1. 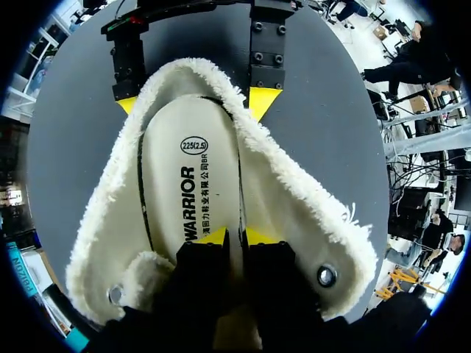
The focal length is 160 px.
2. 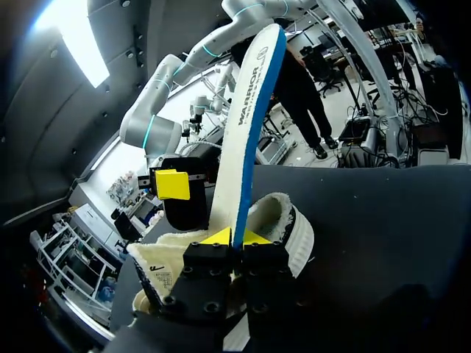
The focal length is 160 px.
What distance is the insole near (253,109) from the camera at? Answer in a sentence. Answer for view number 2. The camera sees the insole near (253,109) at a depth of 0.081 m.
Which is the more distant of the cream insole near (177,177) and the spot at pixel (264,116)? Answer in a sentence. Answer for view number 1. Of the cream insole near (177,177) and the spot at pixel (264,116), the one with the larger depth is the spot at pixel (264,116).
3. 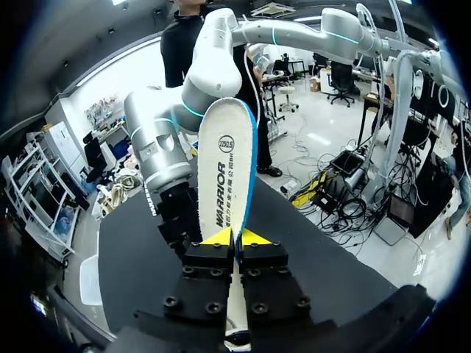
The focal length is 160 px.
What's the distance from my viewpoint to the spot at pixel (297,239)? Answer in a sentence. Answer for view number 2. Along the camera's viewing axis, the spot at pixel (297,239) is 0.117 m out.
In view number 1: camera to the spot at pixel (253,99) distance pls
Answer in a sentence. The distance between the camera and the spot at pixel (253,99) comes out to 0.084 m.
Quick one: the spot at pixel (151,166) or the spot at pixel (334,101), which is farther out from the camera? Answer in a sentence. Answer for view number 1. Between the spot at pixel (151,166) and the spot at pixel (334,101), the one that lies farther from the camera is the spot at pixel (334,101).
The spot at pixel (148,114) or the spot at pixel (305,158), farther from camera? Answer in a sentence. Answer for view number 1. As for the spot at pixel (148,114) and the spot at pixel (305,158), the farther away is the spot at pixel (305,158).
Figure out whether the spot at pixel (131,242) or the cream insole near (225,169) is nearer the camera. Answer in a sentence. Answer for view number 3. Comparing the cream insole near (225,169) with the spot at pixel (131,242), the nearer to the camera is the cream insole near (225,169).
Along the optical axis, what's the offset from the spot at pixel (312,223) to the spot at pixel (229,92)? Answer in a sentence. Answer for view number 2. Along the optical axis, the spot at pixel (229,92) is offset behind the spot at pixel (312,223) by 1.529 m.
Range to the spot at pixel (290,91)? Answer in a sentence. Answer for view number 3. The spot at pixel (290,91) lies at roughly 2.434 m from the camera.
